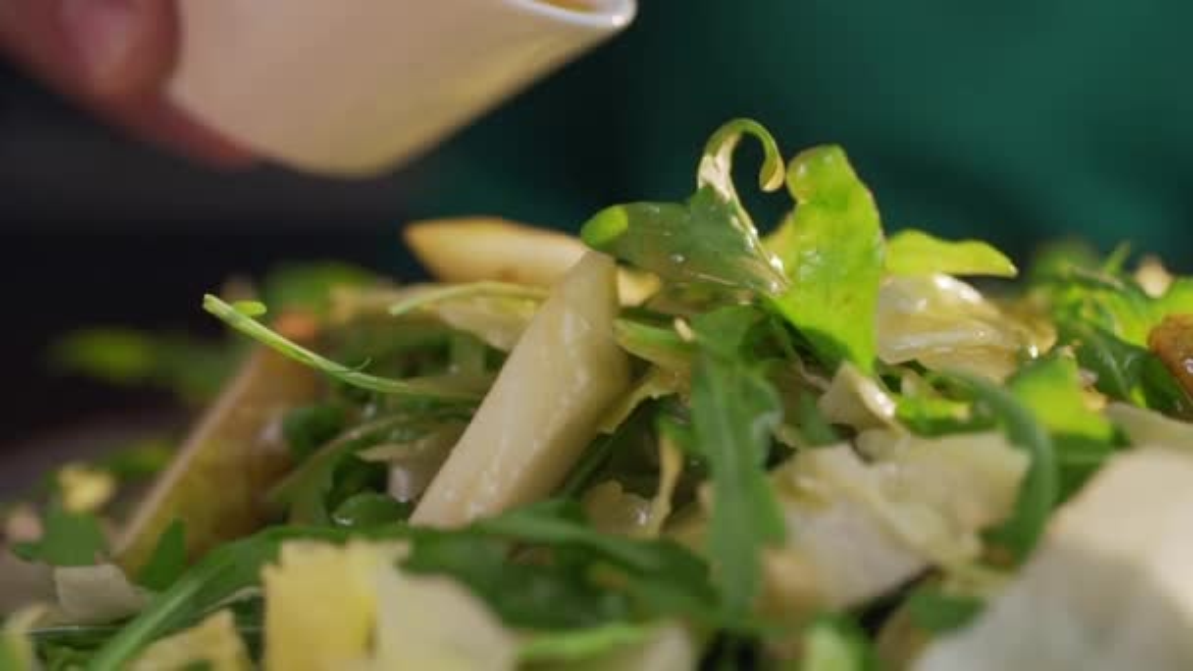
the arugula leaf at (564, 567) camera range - 12.2 in.
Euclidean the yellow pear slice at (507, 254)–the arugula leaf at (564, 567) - 5.6 in.
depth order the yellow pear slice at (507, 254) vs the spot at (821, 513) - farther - The yellow pear slice at (507, 254).
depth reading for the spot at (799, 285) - 13.7 in.
